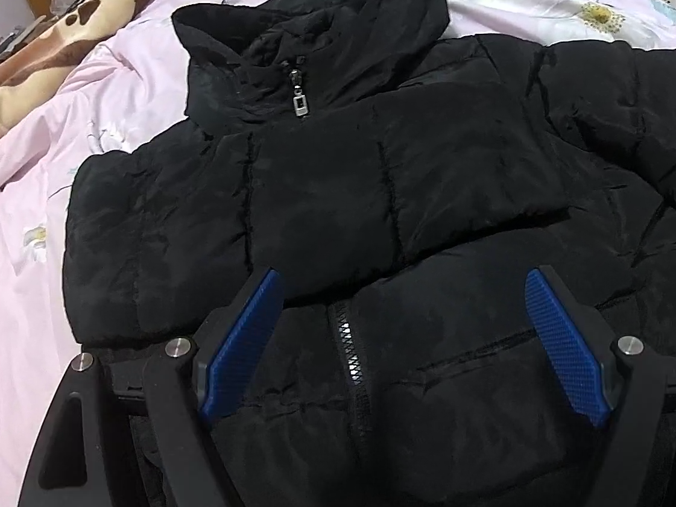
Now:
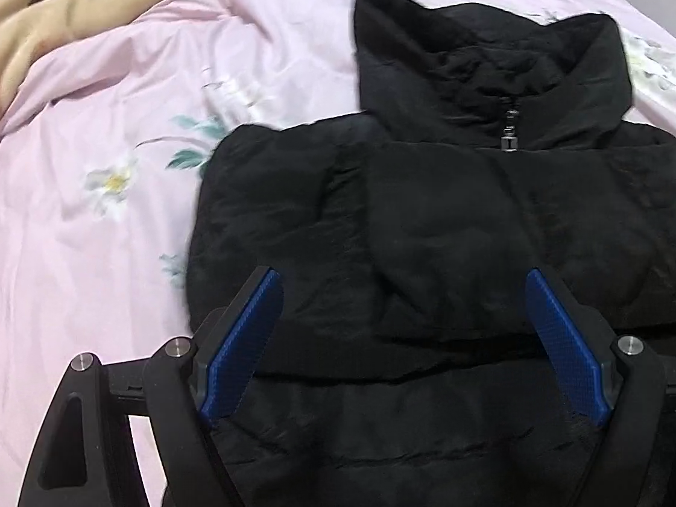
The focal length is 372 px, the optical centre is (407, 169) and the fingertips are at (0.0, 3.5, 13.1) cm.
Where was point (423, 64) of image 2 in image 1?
[223, 58]
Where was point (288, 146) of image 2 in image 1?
[105, 165]
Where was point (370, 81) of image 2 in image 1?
[193, 90]
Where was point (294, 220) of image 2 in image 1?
[112, 221]
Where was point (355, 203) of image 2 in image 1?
[150, 197]
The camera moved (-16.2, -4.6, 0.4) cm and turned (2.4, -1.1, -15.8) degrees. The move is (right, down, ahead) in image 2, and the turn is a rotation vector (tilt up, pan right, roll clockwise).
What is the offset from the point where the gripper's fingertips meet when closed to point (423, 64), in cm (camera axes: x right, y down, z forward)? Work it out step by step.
In image 1: (223, 58)
Lens distortion: too large to triangulate
Depth ~ 34.4 cm
Right of the camera ~ 1.5 cm
Down from the camera ~ -10.0 cm
Offset = (right, down, depth) - fingertips = (1.5, -10.0, 34.4) - (0.0, 3.5, 13.1) = (1.5, -13.5, 21.3) cm
Between the fingers? no
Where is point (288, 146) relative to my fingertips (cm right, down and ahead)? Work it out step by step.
In image 1: (105, 165)
Lens distortion: too large to triangulate
Depth ~ 24.4 cm
Right of the camera ~ -8.1 cm
Down from the camera ~ -1.5 cm
Offset = (right, down, depth) - fingertips = (-8.1, -1.5, 24.4) - (0.0, 3.5, 13.1) = (-8.1, -5.0, 11.3) cm
Between the fingers? no
